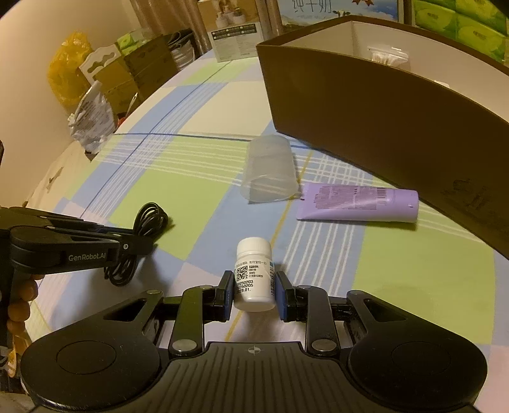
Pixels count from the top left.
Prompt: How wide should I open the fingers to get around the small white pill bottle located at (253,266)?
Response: 0.023 meters.

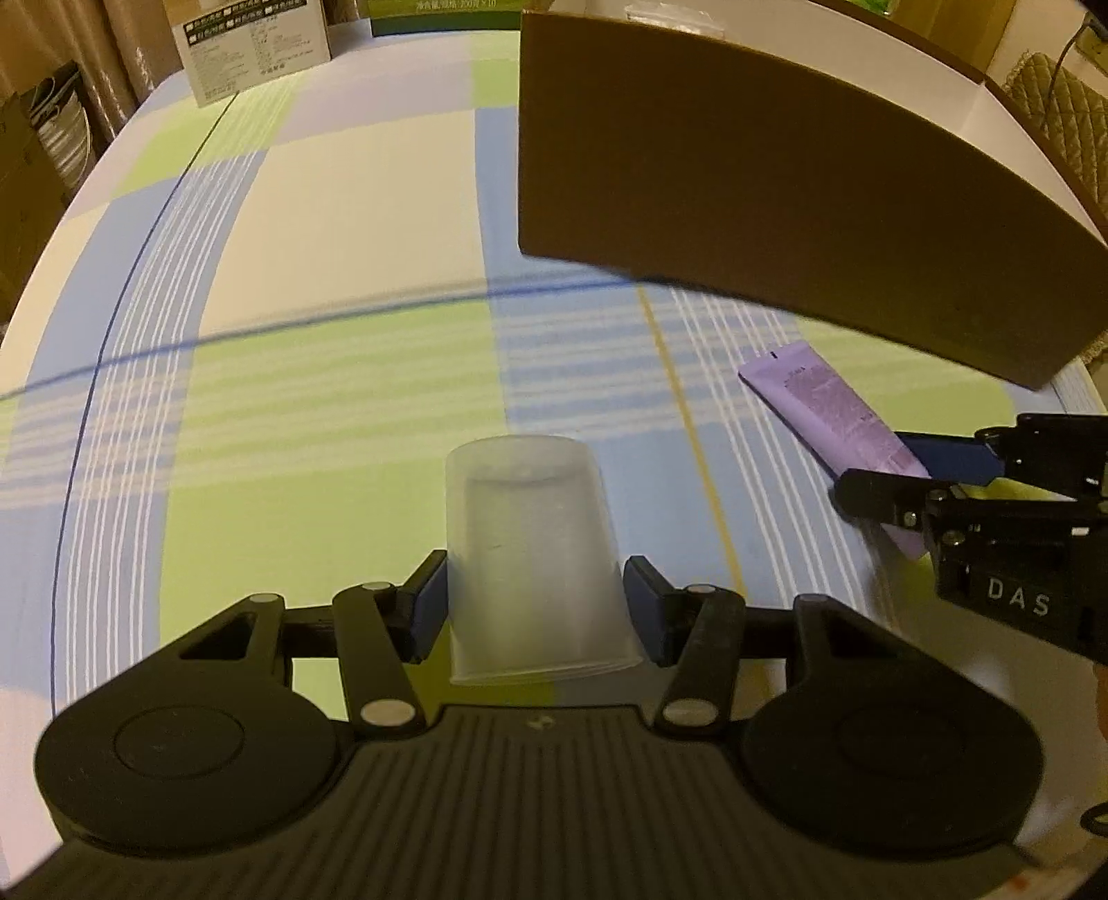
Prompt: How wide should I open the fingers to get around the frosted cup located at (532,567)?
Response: 0.048 meters.

